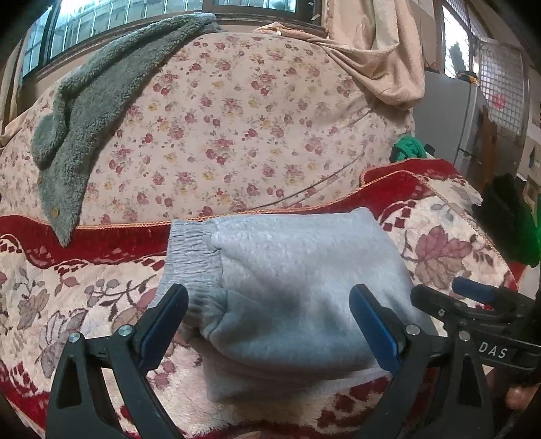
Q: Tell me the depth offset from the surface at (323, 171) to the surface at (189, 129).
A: About -0.096m
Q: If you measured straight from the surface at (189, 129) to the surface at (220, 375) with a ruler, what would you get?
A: About 0.479m
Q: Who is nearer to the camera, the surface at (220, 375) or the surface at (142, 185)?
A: The surface at (220, 375)
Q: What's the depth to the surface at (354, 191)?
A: About 0.529m
